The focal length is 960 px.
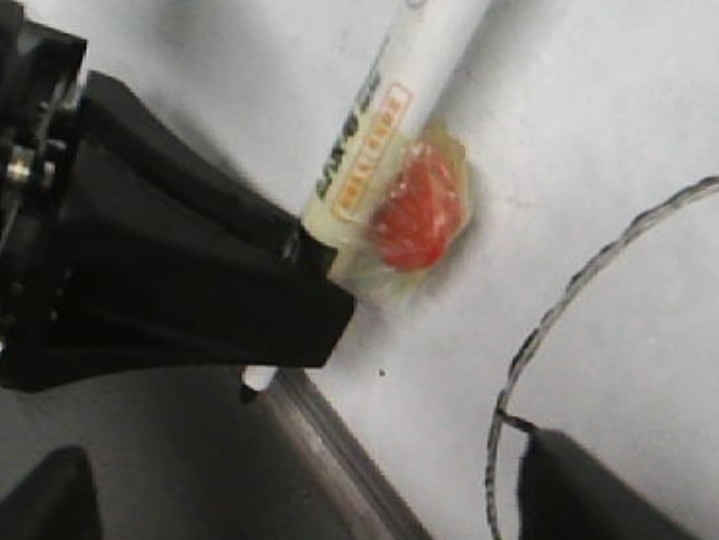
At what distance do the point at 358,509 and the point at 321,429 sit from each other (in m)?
0.024

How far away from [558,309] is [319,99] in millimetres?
90

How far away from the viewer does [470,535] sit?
0.235 metres

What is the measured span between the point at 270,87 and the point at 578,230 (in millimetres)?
106

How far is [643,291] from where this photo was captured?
0.202m

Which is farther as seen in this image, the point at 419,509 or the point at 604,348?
the point at 419,509

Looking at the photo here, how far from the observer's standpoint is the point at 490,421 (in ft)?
0.750

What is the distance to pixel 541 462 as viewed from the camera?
107mm

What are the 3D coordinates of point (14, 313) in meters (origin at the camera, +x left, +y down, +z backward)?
(0.068, 0.009, -0.187)

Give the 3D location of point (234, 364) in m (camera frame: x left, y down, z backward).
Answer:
(0.029, 0.022, -0.219)

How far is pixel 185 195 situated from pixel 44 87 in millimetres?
37

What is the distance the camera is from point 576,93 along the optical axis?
20.9 cm

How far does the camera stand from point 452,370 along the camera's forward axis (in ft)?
0.770

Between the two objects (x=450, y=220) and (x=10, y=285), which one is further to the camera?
(x=450, y=220)

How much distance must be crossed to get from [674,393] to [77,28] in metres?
0.248

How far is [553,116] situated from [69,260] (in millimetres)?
108

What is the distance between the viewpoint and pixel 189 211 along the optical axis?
0.207 m

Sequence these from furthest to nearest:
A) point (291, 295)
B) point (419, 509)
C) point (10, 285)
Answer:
point (419, 509) → point (291, 295) → point (10, 285)

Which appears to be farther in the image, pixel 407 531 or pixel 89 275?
pixel 407 531

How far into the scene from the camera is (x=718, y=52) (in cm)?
18.9

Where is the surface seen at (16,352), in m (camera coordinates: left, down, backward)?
(0.070, 0.017, -0.194)

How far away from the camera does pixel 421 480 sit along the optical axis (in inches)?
9.58

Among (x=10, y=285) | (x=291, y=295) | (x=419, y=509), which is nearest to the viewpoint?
(x=10, y=285)
